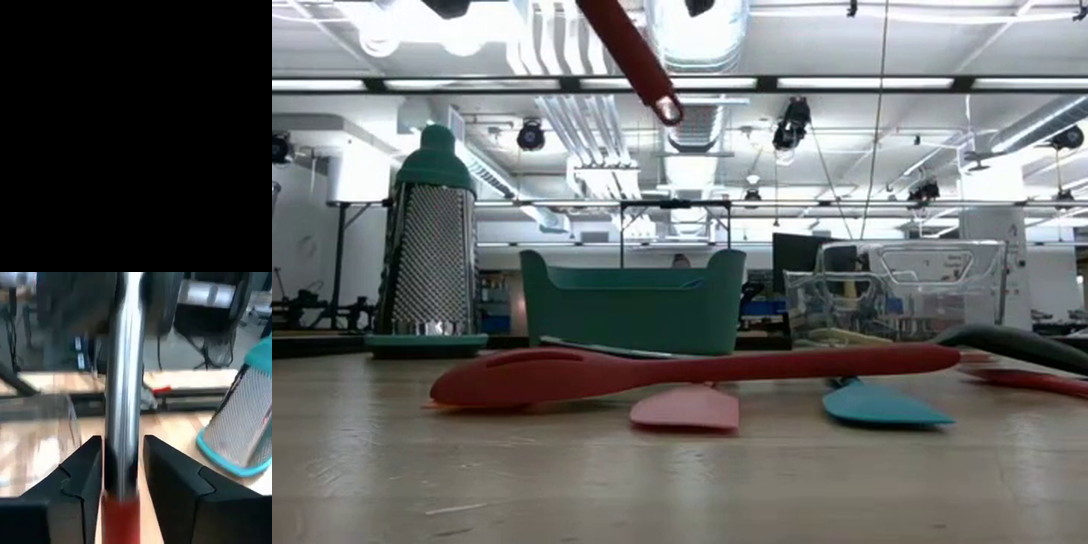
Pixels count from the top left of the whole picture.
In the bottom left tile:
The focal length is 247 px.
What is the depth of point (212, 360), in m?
2.492
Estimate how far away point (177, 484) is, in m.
0.071
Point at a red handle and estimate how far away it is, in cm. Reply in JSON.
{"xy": [120, 514], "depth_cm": 9.7}
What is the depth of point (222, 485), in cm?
6.3
